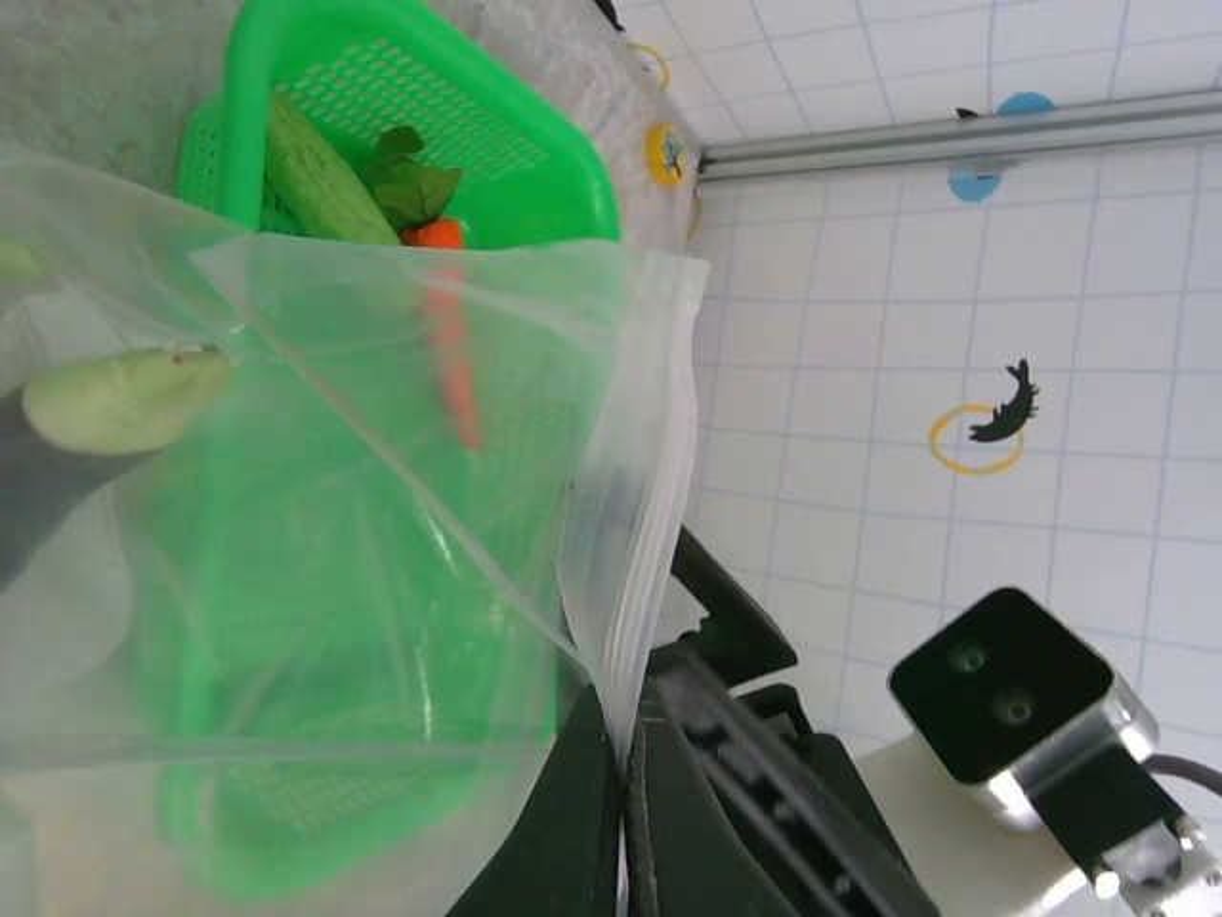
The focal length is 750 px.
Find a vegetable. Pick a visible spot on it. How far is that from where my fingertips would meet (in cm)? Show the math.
Where the fingertips would meet: pixel (619, 719), depth ≈ 9.6 cm
Vegetable: pixel (319, 190), depth ≈ 35.2 cm
Ahead = object depth - fingertip depth = 35.2 - 9.6 = 25.6 cm
Right of the fingertips ≈ -13.8 cm
Down from the fingertips ≈ -16.1 cm
Straight-line distance = sqrt(ahead^2 + right^2 + down^2) = sqrt(25.6^2 + (-13.8)^2 + (-16.1)^2) = 33.2 cm
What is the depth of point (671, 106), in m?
0.76
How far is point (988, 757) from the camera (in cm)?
15.8
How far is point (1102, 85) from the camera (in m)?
0.64
